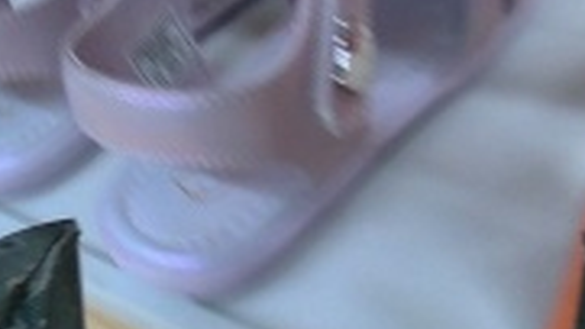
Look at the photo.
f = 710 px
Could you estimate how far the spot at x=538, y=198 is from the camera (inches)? roughly 6.9 inches
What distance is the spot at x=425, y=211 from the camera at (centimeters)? roughly 18.0 centimeters
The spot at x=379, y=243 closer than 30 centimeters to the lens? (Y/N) Y
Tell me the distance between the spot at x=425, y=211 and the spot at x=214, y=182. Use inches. roughly 2.3 inches
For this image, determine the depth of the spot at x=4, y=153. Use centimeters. roughly 19.7 centimeters
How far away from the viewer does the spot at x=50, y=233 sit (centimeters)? roughly 8.8 centimeters
